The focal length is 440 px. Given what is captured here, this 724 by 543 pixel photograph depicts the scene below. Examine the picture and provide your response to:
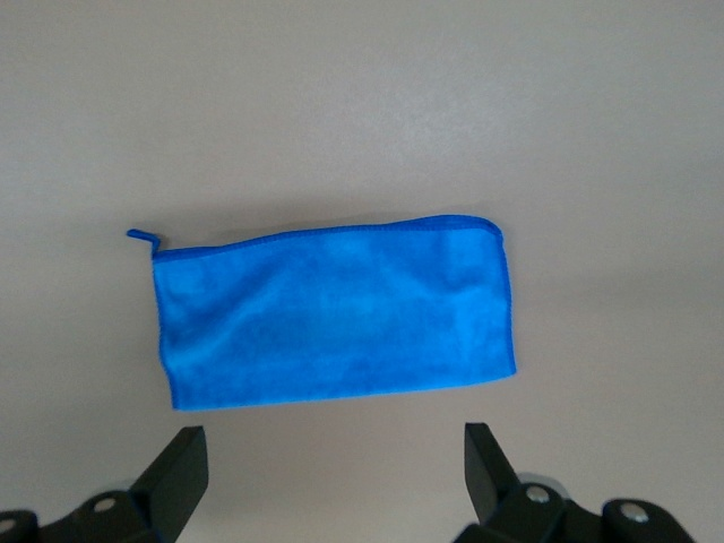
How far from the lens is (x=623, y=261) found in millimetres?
363

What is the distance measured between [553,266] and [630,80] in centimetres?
15.3

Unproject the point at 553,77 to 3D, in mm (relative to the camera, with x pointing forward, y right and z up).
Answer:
(332, 144, 150)

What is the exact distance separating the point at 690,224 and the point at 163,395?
0.471 meters

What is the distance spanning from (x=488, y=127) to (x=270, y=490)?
37.0 centimetres

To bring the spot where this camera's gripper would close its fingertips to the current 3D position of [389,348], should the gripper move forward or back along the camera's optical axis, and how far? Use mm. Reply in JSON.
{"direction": "forward", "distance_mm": 210}

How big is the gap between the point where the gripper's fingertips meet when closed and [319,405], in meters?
0.232

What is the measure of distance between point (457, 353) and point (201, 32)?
0.324 m

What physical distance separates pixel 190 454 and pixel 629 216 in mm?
363

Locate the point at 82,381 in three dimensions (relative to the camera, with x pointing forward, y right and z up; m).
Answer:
(0.382, -0.249, -0.096)

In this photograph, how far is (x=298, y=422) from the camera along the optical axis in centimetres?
39.0

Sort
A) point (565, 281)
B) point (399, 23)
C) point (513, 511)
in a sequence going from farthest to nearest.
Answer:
point (565, 281) → point (399, 23) → point (513, 511)

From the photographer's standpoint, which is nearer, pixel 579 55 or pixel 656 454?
pixel 579 55

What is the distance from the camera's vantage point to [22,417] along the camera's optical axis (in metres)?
0.388

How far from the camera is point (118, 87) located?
1.087 ft

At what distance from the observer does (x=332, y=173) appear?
348mm

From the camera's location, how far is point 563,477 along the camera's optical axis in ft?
1.323

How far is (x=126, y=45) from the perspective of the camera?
325mm

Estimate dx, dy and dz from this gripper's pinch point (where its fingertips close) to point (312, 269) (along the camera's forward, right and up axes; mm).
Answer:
(196, -32, 63)

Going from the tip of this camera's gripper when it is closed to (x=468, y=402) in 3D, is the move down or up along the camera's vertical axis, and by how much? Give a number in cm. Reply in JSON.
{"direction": "down", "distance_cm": 5.4}

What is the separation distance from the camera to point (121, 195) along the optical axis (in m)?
0.348

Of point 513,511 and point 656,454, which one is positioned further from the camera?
point 656,454

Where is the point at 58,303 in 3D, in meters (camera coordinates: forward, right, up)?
(0.366, -0.259, -0.026)

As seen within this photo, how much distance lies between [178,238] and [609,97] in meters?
0.358

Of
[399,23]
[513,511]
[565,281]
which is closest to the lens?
[513,511]

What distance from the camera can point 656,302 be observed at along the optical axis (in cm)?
37.0

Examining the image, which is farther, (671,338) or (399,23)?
(671,338)
